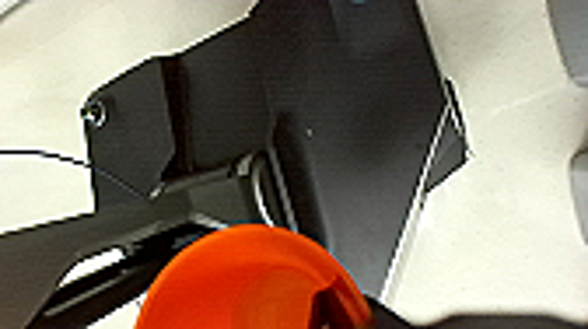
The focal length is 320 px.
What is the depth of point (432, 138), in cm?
38.3
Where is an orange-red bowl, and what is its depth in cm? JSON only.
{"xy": [250, 281], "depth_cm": 16.1}
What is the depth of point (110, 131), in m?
0.617
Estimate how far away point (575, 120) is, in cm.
57.7
